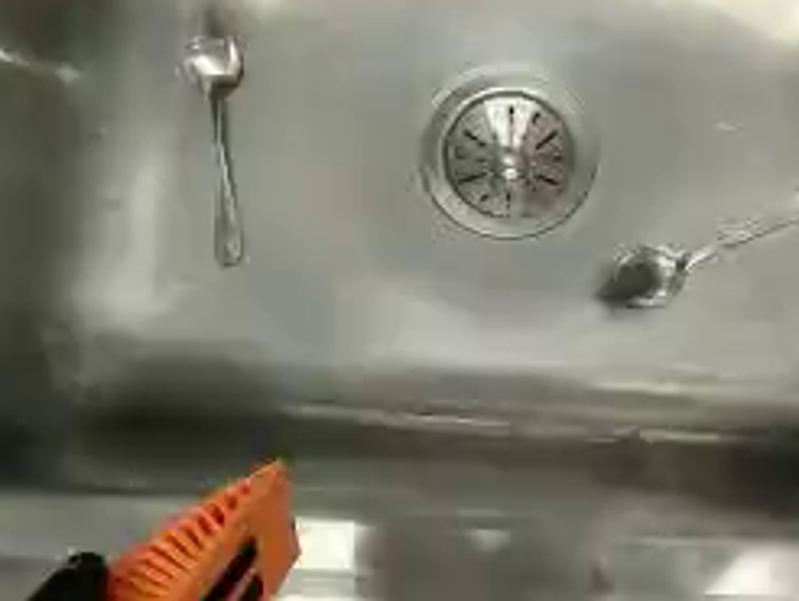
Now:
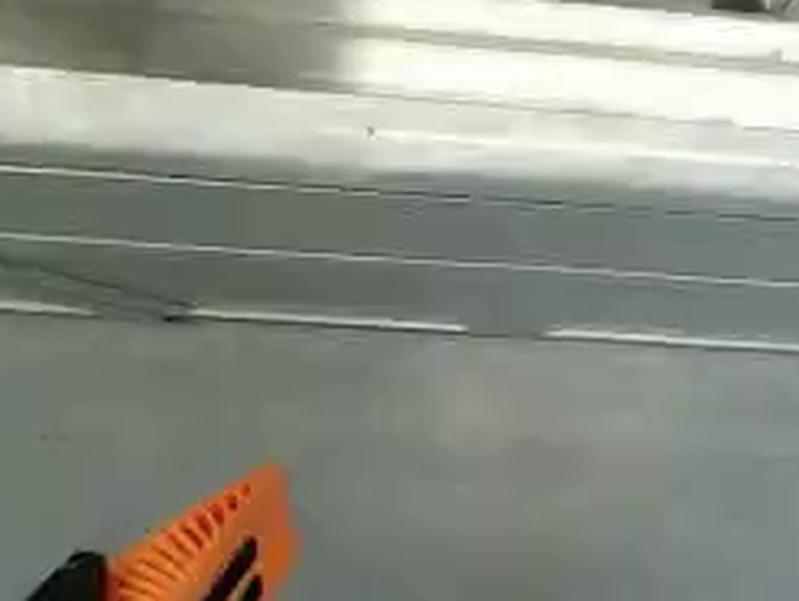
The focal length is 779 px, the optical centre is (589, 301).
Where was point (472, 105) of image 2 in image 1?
out of view
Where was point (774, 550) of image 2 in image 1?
out of view
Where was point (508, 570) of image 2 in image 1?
out of view
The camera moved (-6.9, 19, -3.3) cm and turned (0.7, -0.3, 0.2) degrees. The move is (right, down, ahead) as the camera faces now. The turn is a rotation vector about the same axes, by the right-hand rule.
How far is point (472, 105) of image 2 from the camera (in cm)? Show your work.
In image 1: out of view, so can't triangulate
Estimated depth ≈ 28.7 cm
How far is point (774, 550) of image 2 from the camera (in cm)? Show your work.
In image 1: out of view, so can't triangulate
Estimated depth ≈ 113.1 cm
